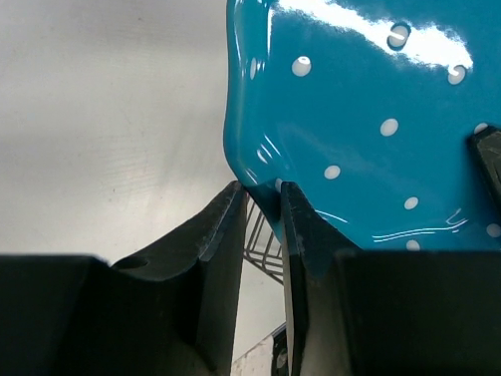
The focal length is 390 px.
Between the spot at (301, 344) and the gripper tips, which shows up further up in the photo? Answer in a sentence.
The gripper tips are further up in the photo.

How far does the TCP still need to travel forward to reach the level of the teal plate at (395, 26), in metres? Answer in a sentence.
Counting only the direction the gripper points, the teal plate at (395, 26) is ahead of the jaw tips by 0.045 m.

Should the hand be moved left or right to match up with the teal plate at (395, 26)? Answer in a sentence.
Relative to my fingers, the teal plate at (395, 26) is on my right.

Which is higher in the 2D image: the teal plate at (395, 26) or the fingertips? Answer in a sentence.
In the 2D image, the teal plate at (395, 26) appears higher than the fingertips.

